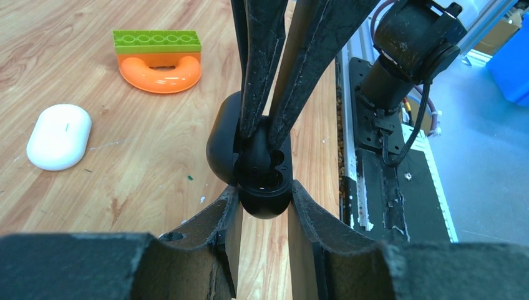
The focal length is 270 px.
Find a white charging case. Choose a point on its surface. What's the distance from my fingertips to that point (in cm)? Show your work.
Where the fingertips would meet: at (266, 184), depth ≈ 14.9 cm
White charging case: at (55, 148), depth ≈ 21.9 cm
Ahead = object depth − fingertip depth = 21.9 − 14.9 = 7.0 cm
Right of the fingertips ≈ -17.4 cm
Down from the fingertips ≈ -2.1 cm
Total distance = √(ahead² + right² + down²) = √(7.0² + (-17.4)² + (-2.1)²) = 18.9 cm
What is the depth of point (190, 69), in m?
0.326
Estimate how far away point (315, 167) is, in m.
0.307
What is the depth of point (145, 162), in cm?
25.6
